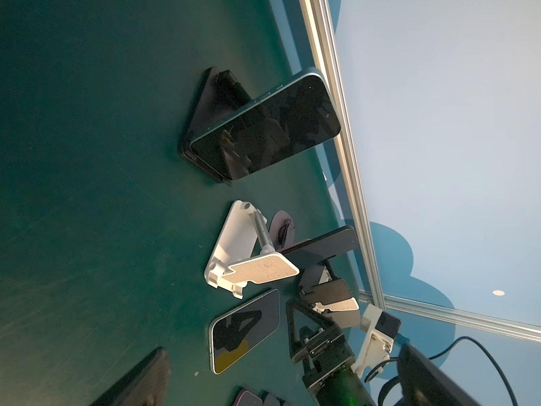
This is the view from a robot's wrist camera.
Tool tip moves 10 centimeters along its heading. Still short of the black stand at pixel (209, 105) afterwards?
Answer: yes
Up-down offset from the TCP line to the dark phone at pixel (262, 130), per the wrist camera?
Answer: up 6.5 centimeters
What move in the plane normal to the approach direction makes the tool tip face the black stand at pixel (209, 105) head-on?
Answer: left 8.3 centimeters / up 8.4 centimeters
